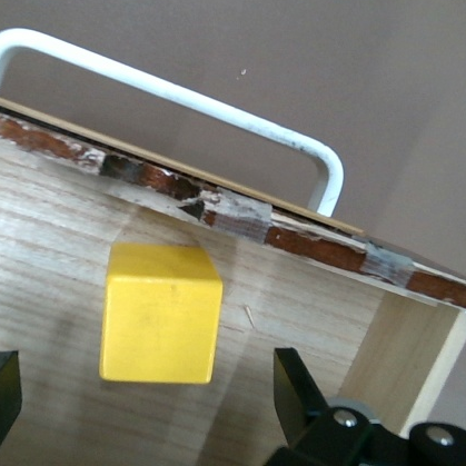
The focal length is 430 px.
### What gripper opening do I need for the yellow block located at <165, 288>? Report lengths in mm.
47mm

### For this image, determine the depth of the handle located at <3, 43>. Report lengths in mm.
173mm

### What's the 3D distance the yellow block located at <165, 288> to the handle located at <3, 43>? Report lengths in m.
0.118m

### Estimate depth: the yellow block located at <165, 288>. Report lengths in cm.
17.3cm

